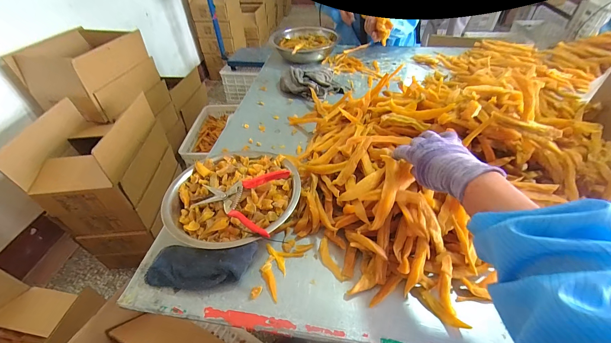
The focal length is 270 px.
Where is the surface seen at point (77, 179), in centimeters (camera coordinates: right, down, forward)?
(-92.7, 3.1, 110.1)

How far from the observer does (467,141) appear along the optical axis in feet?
1.761

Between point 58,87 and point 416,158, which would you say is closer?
point 416,158

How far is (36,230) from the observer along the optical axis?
1.300 meters

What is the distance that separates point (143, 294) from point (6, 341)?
0.827m

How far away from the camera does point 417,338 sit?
1.331ft

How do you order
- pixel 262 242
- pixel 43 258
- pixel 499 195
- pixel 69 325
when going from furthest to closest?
pixel 43 258
pixel 69 325
pixel 262 242
pixel 499 195

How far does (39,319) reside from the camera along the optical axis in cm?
92.6

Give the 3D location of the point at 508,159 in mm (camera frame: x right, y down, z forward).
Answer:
(425, -26, 568)

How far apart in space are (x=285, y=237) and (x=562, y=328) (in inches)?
15.68

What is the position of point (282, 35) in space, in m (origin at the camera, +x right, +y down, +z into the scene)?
(-0.103, -0.618, 1.232)

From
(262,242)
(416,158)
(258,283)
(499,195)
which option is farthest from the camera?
(262,242)

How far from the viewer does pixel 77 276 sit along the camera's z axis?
1272 mm

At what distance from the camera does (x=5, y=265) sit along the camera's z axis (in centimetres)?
120.2

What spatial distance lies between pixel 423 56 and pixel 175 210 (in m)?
1.086

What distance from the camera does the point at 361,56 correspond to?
1172 millimetres

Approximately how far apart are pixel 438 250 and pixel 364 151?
8.81 inches

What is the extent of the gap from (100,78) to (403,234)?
57.33 inches

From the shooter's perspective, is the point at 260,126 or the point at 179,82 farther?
the point at 179,82

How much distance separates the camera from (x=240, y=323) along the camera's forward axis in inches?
16.65

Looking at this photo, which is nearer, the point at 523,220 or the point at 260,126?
the point at 523,220

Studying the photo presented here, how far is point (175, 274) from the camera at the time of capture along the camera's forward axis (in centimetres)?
46.1

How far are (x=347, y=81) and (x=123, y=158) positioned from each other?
2.867ft
